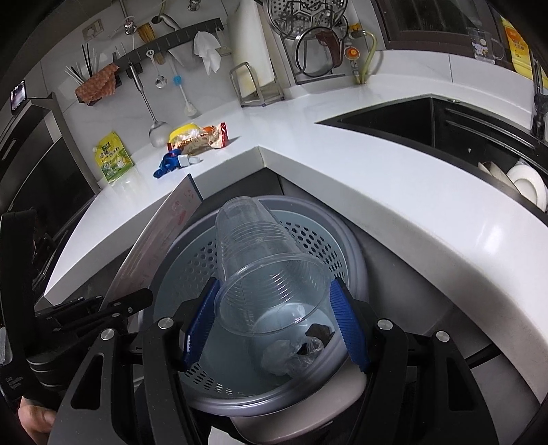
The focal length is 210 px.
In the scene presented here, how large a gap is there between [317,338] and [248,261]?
279 mm

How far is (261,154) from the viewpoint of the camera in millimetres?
281

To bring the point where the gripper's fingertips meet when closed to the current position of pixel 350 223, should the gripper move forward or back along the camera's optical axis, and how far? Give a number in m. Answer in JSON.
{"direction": "forward", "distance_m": 0.077}

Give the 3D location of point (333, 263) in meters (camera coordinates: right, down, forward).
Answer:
(0.072, 0.036, 0.254)

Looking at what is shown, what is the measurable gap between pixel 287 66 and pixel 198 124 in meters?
0.397

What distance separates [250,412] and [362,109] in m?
0.433

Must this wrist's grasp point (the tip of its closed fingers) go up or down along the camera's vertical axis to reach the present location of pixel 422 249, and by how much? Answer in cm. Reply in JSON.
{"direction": "up", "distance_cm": 2.7}

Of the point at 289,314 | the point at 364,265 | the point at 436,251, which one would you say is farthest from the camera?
the point at 364,265

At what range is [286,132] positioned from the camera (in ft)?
0.928

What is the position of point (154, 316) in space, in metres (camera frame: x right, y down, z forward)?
(-0.155, 0.105, 0.224)

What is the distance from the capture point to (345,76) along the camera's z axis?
0.550 meters

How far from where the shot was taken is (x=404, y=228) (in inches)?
4.45

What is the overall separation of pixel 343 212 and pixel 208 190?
18.6cm

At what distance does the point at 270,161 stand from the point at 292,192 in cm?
6.6

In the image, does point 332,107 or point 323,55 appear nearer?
point 332,107

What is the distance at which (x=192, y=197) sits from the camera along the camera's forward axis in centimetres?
19.6

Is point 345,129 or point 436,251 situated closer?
point 436,251

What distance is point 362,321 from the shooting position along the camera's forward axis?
0.077 meters

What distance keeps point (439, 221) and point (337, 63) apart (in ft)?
2.243

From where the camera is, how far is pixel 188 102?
628 millimetres

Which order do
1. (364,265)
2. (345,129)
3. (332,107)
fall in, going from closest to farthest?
(364,265), (345,129), (332,107)

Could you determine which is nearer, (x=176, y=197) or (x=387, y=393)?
(x=387, y=393)

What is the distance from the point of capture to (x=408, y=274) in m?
0.145

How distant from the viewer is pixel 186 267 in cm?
29.7

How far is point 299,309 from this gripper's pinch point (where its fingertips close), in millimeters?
26

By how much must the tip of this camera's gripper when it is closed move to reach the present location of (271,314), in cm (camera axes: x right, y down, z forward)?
(-0.4, 2.1, 1.4)

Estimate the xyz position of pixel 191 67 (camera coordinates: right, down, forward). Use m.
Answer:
(-0.307, -0.617, 0.551)
